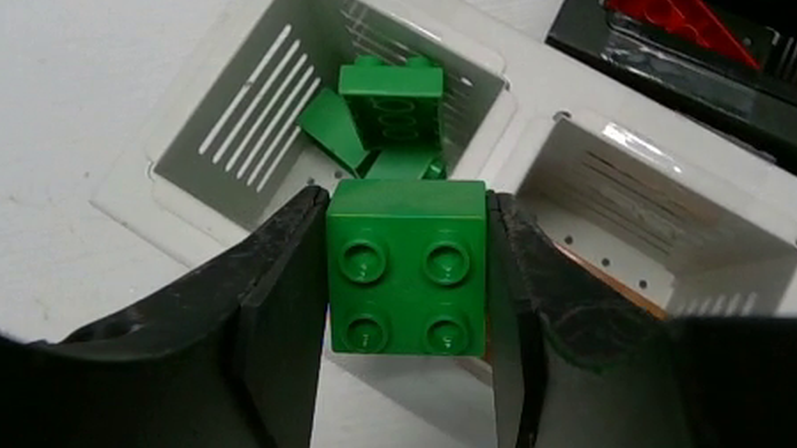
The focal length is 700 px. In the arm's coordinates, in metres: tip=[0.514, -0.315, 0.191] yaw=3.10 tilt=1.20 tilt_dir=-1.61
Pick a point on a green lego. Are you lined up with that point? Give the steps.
Green lego: pixel (406, 241)
Where the gripper would land if it went straight down: (409, 207)
Gap right in the picture ≈ 0.000 m
Gap up in the picture ≈ -0.009 m
Picture right, in the arm's axes = (cos(yaw), sin(yaw)) = (cos(3.10), sin(3.10)) = (-0.999, 0.042)
Picture up, in the arm's axes = (-sin(yaw), cos(yaw)) = (-0.042, -0.999)
Move = gap right × picture right + gap up × picture up = 0.000 × (-0.999, 0.042) + (-0.009) × (-0.042, -0.999) = (0.000, 0.009) m
Goal = tip + move = (0.514, -0.315) + (0.000, 0.009) = (0.514, -0.306) m
Distance to move = √(0.000² + 0.009²) = 0.009 m
Lined up (within 0.02 m)? 0.009 < 0.02, so yes
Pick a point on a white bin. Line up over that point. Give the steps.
White bin: pixel (689, 218)
Where the gripper would land if it went straight down: (409, 207)
Gap right in the picture ≈ 0.084 m
Gap up in the picture ≈ 0.010 m
Picture right, in the arm's axes = (cos(yaw), sin(yaw)) = (cos(3.10), sin(3.10)) = (-0.999, 0.042)
Picture up, in the arm's axes = (-sin(yaw), cos(yaw)) = (-0.042, -0.999)
Move = gap right × picture right + gap up × picture up = 0.084 × (-0.999, 0.042) + 0.010 × (-0.042, -0.999) = (-0.084, -0.006) m
Goal = tip + move = (0.514, -0.315) + (-0.084, -0.006) = (0.430, -0.321) m
Distance to move = √((-0.084)² + (-0.006)²) = 0.084 m
Lined up before the move (within 0.02 m)? 0.084 ≥ 0.02, so no
